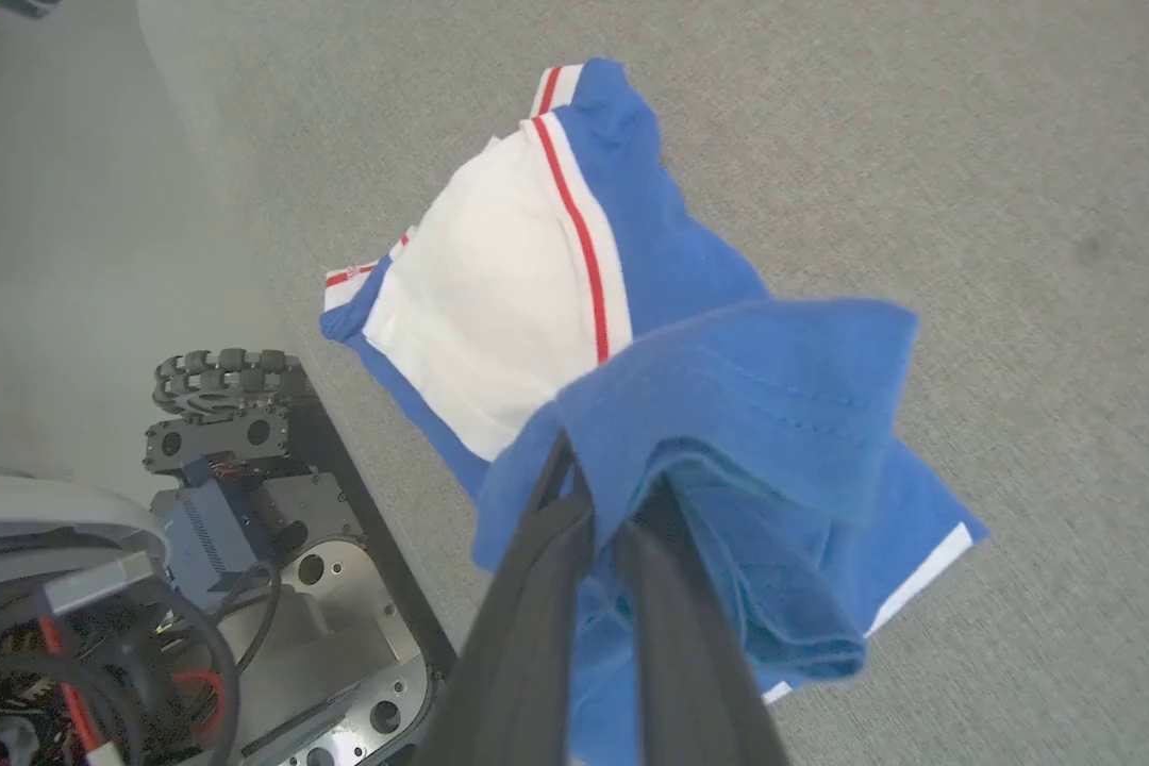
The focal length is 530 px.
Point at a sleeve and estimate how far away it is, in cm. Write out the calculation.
Pixel: (476, 307)
Endpoints: (375, 375), (669, 174)
Apparent size = √((669 − 375)² + (375 − 174)²) = 356 px
Physical size ≈ 16.3 cm
Distance = focal length × physical size / apparent size = 530 × 16.3 / 356 = 24.3 cm
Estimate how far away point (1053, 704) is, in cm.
17.3
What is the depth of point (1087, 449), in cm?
18.6
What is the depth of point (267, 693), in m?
0.32
